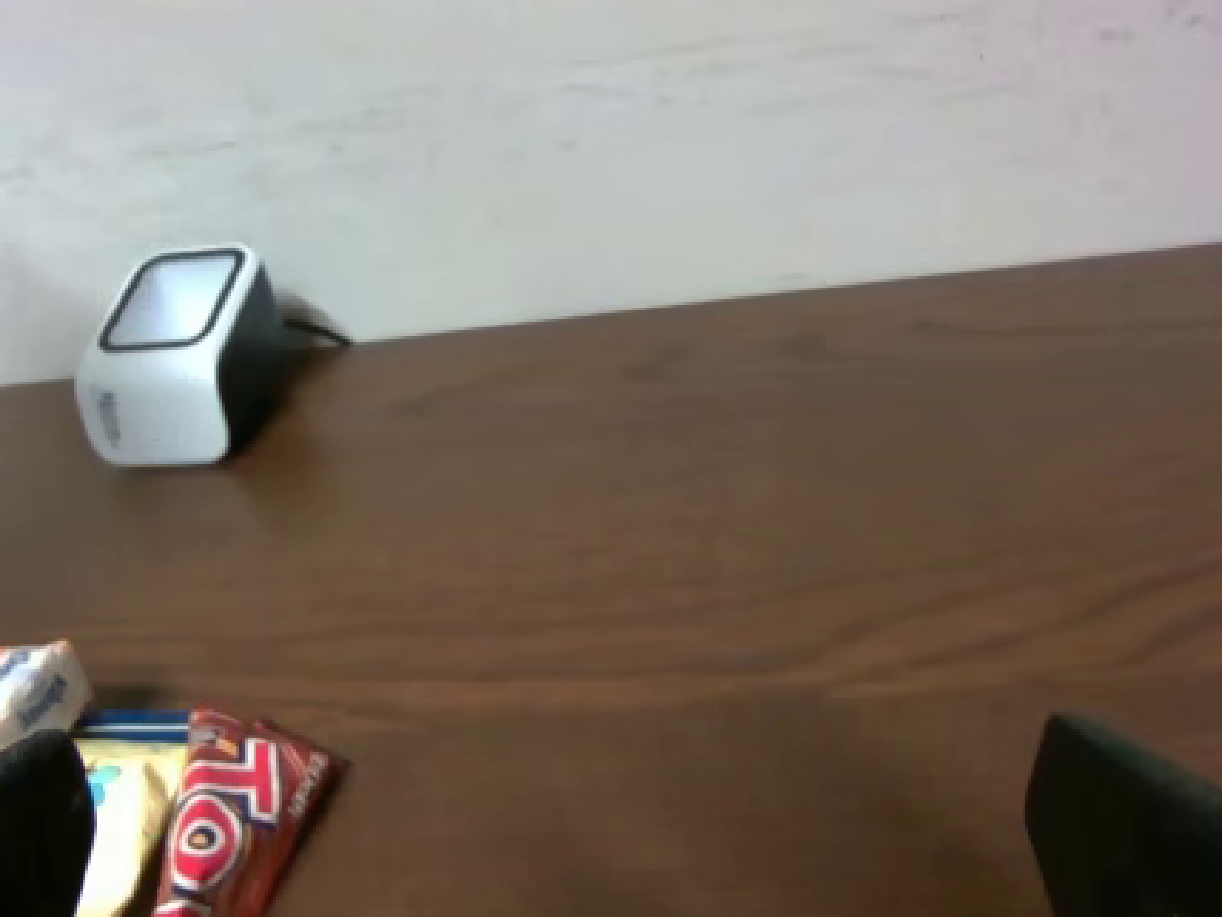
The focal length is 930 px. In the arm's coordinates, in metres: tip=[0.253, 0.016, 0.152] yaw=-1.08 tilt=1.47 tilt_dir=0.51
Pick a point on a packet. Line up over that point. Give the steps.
Packet: pixel (257, 781)
Going straight down, the gripper lands: below the picture
Offset right in the picture ≈ -0.112 m
Offset up in the picture ≈ 0.132 m
Picture right, in the arm's axes = (cos(yaw), sin(yaw)) = (cos(-1.08), sin(-1.08)) = (0.471, -0.882)
Picture up, in the arm's axes = (-sin(yaw), cos(yaw)) = (0.882, 0.471)
Move = offset right × picture right + offset up × picture up = -0.112 × (0.471, -0.882) + 0.132 × (0.882, 0.471) = (0.064, 0.161) m
Goal = tip + move = (0.253, 0.016) + (0.064, 0.161) = (0.317, 0.177) m
Length of the move = √(0.064² + 0.161²) = 0.173 m
Lined up before moving (within 0.02 m)? 0.173 ≥ 0.02, so no
